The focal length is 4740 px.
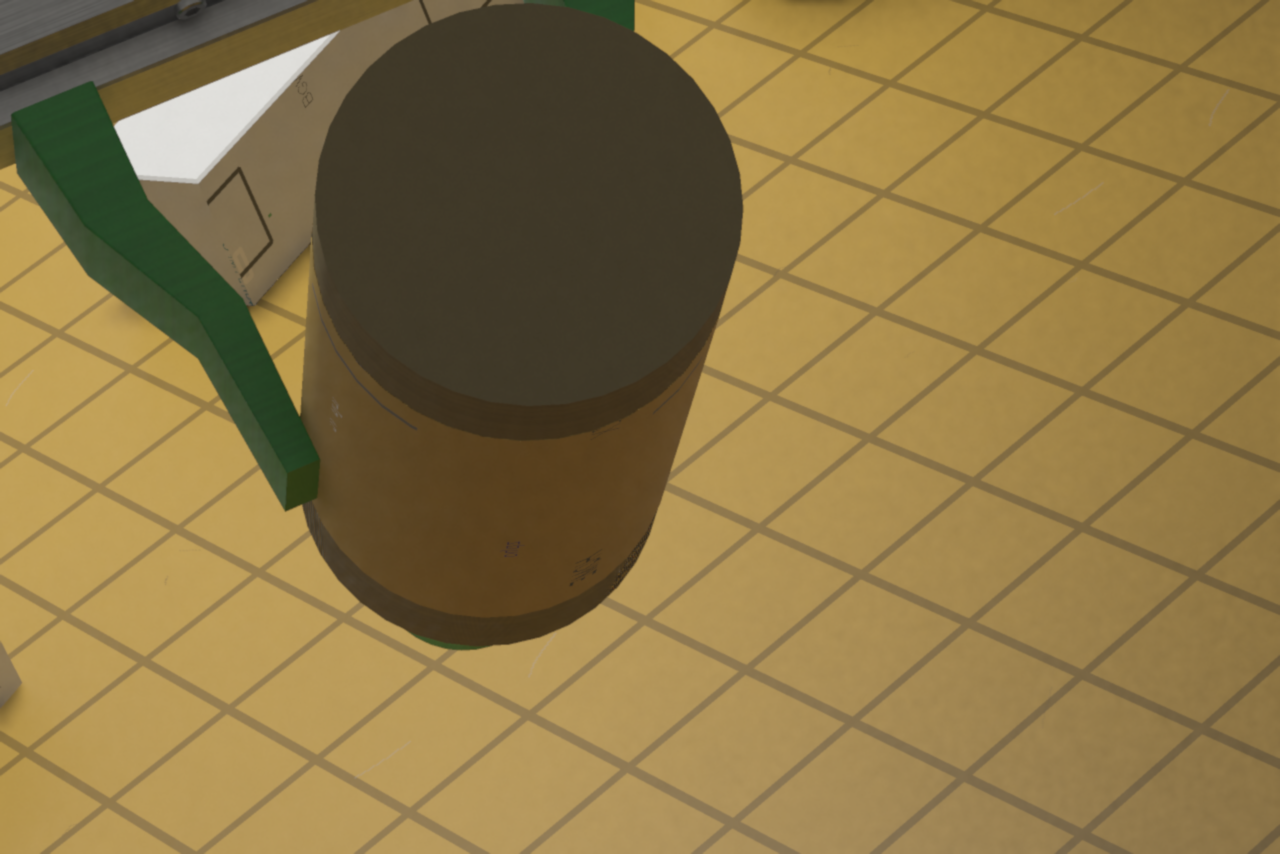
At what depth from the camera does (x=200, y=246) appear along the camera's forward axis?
118.6 cm

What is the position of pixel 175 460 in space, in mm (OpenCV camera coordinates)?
(-112, 8, 1147)

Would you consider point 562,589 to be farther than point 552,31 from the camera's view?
Yes

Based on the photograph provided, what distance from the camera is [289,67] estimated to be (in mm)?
1200

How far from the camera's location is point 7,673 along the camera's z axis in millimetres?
1087

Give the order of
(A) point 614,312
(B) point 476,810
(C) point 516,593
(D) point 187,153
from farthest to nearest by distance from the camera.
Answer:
(D) point 187,153 > (B) point 476,810 > (C) point 516,593 > (A) point 614,312

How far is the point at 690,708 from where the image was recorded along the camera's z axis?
3.291 feet

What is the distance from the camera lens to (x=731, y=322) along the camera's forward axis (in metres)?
1.116

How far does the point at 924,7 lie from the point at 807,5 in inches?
1.39

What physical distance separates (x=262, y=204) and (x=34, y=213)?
0.335 ft

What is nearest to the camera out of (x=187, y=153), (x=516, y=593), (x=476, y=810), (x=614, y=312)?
(x=614, y=312)

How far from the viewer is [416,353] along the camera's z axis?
621mm

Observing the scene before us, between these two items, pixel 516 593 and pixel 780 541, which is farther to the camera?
pixel 780 541

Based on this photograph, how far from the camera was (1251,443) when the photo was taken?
3.324ft

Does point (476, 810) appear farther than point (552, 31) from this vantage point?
Yes

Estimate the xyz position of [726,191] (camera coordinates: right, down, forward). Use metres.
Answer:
(0.012, -0.031, 0.632)

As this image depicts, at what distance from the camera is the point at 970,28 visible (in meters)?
1.187

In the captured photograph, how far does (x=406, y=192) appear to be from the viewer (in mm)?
628

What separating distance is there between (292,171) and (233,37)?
481 millimetres

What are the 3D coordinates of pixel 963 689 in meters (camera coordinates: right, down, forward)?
(0.067, 0.054, 0.978)

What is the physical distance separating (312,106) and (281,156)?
1.7 cm

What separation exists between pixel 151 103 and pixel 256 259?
462 millimetres
